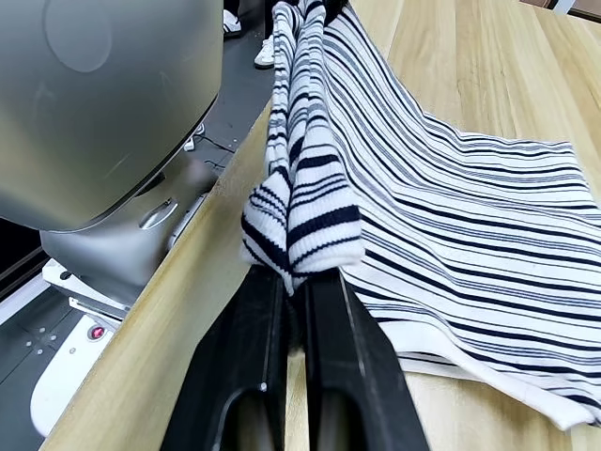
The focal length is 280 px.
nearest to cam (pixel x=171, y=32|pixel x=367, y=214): pixel x=171, y=32
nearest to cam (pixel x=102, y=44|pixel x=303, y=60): pixel x=102, y=44
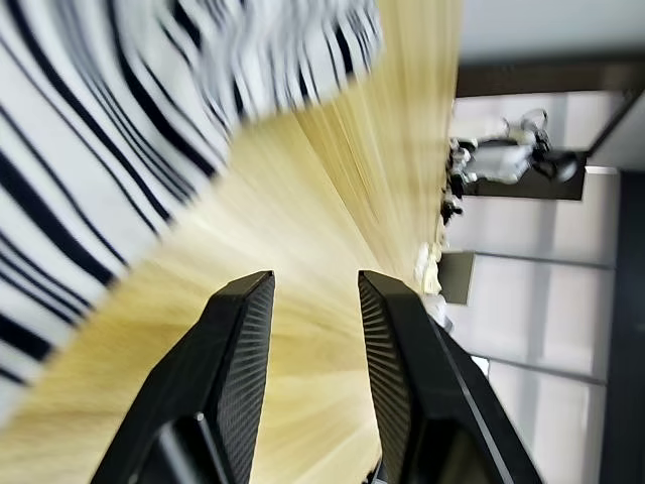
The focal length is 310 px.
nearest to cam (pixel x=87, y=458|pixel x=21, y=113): pixel x=21, y=113
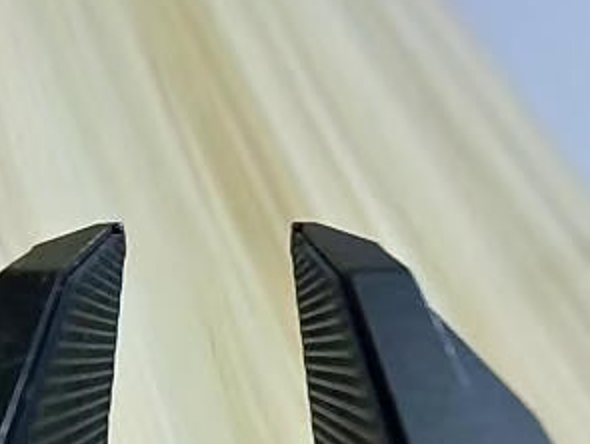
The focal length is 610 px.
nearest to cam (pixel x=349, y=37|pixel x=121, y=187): pixel x=121, y=187
